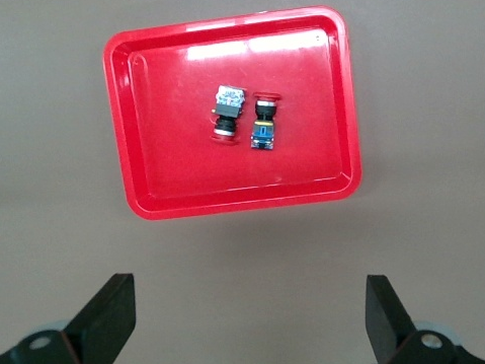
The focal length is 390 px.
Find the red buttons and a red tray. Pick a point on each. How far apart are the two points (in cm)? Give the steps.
Red buttons: at (227, 114), depth ≈ 53.7 cm
Red tray: at (152, 151), depth ≈ 57.5 cm
Gap in the image plane ≈ 12.6 cm
Depth gap = 57.5 - 53.7 = 3.8 cm
Straight-line distance = sqrt(gap in the image plane^2 + depth gap^2) = sqrt(12.6^2 + 3.8^2) = 13.2 cm
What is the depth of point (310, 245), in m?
0.594
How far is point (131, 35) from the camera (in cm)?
52.8
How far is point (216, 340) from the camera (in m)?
0.618
